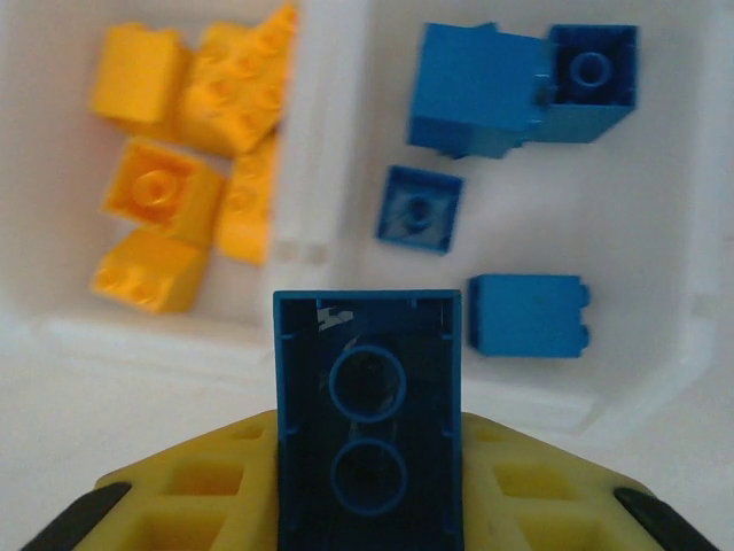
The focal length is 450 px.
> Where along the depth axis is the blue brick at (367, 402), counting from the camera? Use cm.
About 7.9 cm.
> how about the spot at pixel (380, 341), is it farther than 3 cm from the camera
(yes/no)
Yes.
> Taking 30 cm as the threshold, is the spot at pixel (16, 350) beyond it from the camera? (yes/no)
No.
